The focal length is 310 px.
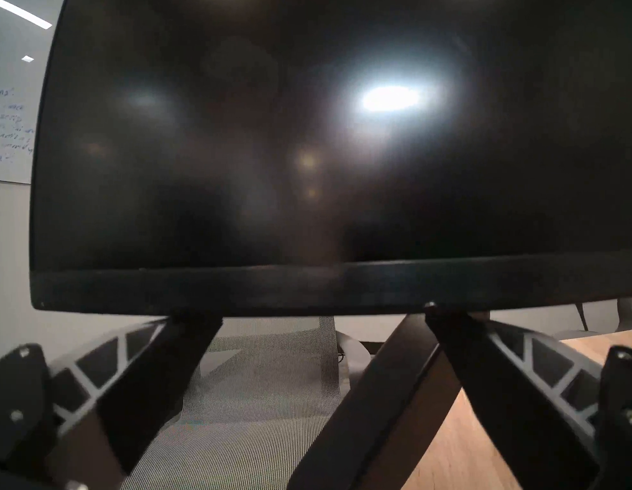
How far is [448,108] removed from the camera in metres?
0.080

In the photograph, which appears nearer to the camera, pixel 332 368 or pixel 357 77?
pixel 357 77

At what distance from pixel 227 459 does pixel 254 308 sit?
0.771 meters

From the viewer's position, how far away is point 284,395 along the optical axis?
91.8 centimetres

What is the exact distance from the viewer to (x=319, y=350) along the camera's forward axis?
0.943 metres

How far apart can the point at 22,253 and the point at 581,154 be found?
146.1 centimetres

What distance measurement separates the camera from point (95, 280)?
0.091 m

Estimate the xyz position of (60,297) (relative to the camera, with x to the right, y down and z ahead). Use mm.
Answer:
(-84, 18, 93)

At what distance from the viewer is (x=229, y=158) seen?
0.087 m

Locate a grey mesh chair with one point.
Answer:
(256, 392)

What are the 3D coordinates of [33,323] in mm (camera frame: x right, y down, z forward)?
(-1039, 297, 998)

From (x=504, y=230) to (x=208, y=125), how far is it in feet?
0.289

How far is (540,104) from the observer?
77 millimetres

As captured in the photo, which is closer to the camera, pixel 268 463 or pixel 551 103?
pixel 551 103

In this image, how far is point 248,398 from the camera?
2.945 feet

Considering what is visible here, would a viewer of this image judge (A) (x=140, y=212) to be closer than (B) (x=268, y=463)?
Yes

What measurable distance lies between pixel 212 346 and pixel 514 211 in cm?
100.0

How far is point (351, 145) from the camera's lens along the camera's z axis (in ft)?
0.274
